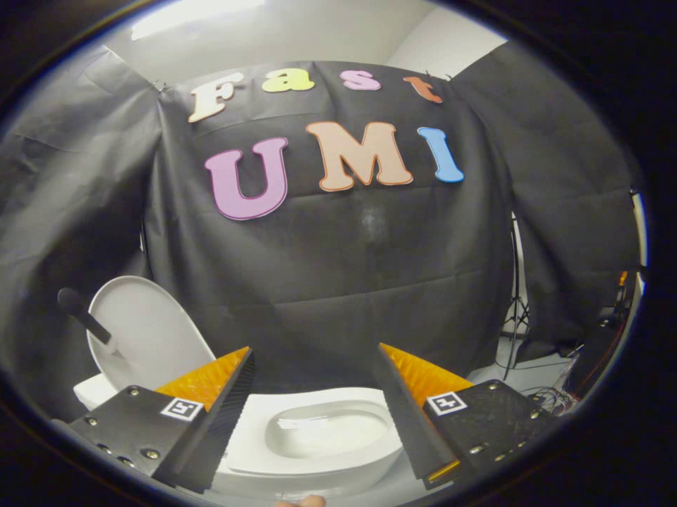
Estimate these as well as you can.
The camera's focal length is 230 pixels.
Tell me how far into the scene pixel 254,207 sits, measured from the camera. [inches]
28.4 in
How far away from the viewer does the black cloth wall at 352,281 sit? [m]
0.747 m
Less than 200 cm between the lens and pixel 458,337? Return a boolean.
true
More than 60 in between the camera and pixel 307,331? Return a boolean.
false
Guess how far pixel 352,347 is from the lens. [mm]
728 mm
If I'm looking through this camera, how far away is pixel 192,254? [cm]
68.3 cm
